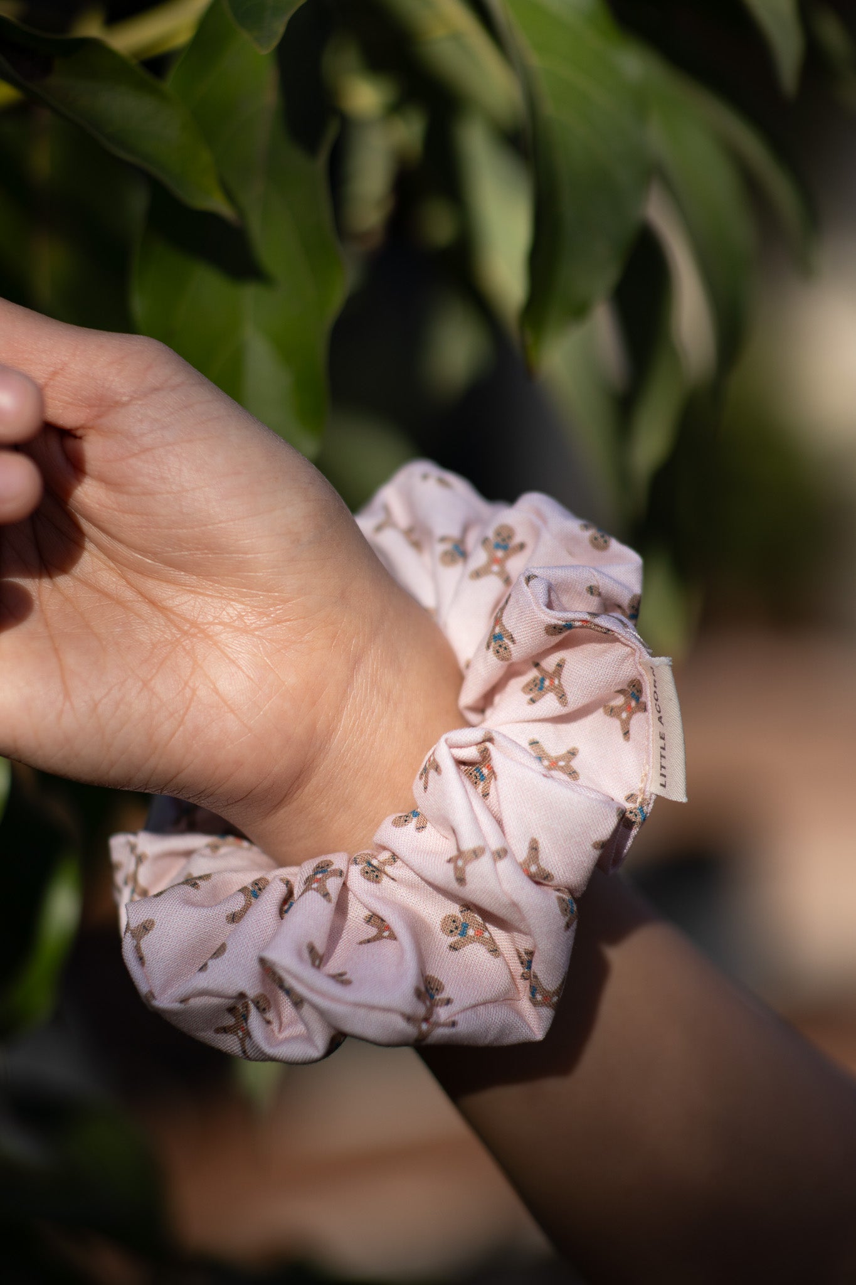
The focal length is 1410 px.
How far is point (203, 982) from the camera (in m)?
0.236
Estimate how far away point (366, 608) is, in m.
0.264
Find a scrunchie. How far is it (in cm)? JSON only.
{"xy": [466, 821], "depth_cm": 24.3}
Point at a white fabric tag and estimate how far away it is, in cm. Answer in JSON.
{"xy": [665, 733], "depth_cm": 24.7}
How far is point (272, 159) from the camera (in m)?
0.275
